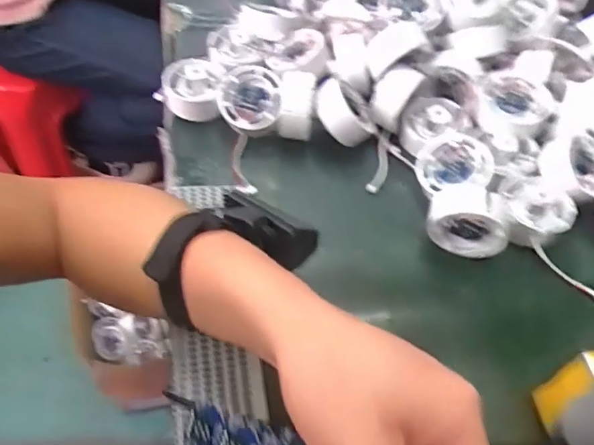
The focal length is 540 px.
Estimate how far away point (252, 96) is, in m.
0.444
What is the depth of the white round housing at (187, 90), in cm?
47.5
